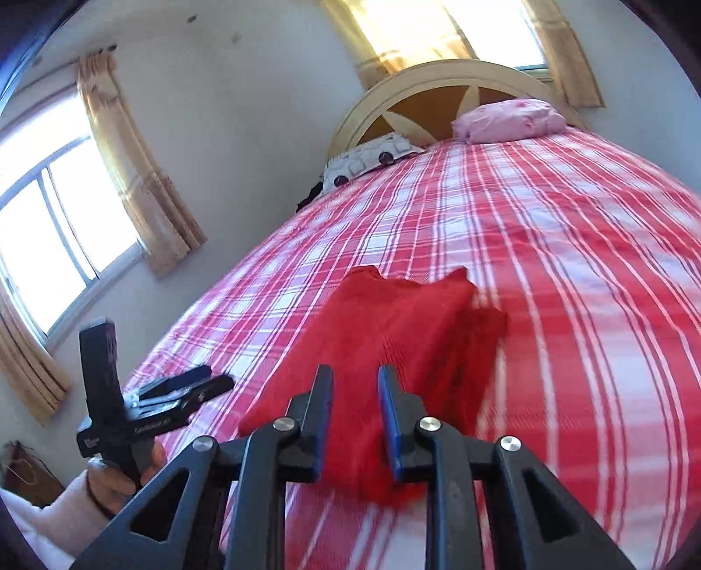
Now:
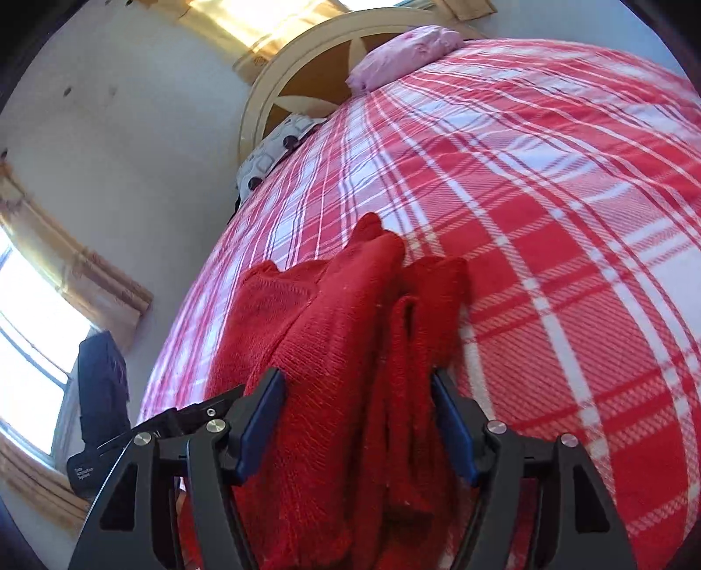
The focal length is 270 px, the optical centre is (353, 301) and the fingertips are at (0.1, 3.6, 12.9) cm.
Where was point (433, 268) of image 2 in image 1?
[491, 316]
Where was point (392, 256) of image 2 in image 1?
[468, 299]
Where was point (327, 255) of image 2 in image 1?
[417, 279]
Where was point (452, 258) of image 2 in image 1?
[503, 314]
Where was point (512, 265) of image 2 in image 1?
[535, 330]
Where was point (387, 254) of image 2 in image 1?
[466, 297]
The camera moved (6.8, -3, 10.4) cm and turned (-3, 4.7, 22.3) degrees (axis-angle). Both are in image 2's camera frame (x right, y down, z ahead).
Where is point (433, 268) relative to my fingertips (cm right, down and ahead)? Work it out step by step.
Same point in image 1: (491, 316)
Lens distortion: too large to triangulate
Depth by eye ≈ 15.0 cm
Right of the camera ≈ 4.6 cm
Down from the camera ≈ -1.9 cm
Offset = (right, down, depth) − fingertips = (4.6, -1.9, 15.0) − (0.1, 3.6, 12.9) = (4.5, -5.5, 2.1) cm
Between the fingers? no
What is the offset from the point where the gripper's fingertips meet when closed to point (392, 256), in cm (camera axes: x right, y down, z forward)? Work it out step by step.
Same point in image 1: (468, 299)
Lens distortion: too large to triangulate
Depth by eye ≈ 14.9 cm
Right of the camera = (x − centre x) × depth ÷ focal length = (392 − 353) × 14.9 ÷ 270 = 2.2 cm
Down from the camera = (y − centre y) × depth ÷ focal length = (256 − 301) × 14.9 ÷ 270 = -2.5 cm
Offset = (right, down, depth) − fingertips = (2.2, -2.5, 14.9) − (0.1, 3.6, 12.9) = (2.1, -6.1, 2.0) cm
Between the fingers? no
